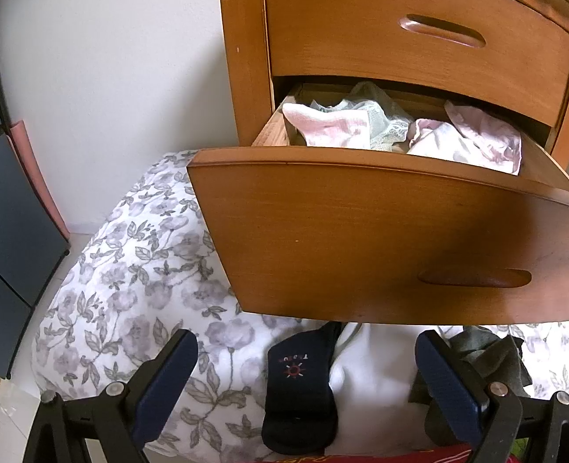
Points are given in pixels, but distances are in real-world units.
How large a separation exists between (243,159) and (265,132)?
0.366 ft

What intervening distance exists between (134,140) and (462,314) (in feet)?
3.329

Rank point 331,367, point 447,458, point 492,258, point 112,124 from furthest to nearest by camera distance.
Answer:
point 112,124, point 331,367, point 492,258, point 447,458

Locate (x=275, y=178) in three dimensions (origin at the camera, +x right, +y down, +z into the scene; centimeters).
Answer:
(-0.5, -2.6, 13.1)

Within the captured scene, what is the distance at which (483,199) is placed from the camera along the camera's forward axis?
111 mm

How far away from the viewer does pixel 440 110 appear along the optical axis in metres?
0.325

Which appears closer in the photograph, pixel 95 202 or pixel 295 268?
pixel 295 268

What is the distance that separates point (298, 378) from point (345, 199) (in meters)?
0.215

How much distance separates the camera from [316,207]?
138 millimetres

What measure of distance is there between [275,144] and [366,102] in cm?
14.2

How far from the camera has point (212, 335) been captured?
344 millimetres

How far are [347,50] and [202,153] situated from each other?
210mm

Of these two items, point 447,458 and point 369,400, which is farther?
point 369,400

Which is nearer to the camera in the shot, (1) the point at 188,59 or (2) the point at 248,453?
(2) the point at 248,453

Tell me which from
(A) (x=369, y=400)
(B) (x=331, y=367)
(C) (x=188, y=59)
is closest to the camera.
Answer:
(A) (x=369, y=400)

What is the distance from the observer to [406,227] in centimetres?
13.6

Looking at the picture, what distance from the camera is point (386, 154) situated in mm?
120

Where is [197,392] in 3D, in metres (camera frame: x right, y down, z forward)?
(-0.115, 0.199, 0.285)

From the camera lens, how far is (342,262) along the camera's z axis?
0.537 feet

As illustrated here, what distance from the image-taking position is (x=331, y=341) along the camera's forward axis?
0.898ft

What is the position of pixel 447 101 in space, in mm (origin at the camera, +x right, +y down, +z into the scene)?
(239, -204, 318)

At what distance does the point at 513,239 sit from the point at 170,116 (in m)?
0.874

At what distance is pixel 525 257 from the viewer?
0.127 metres
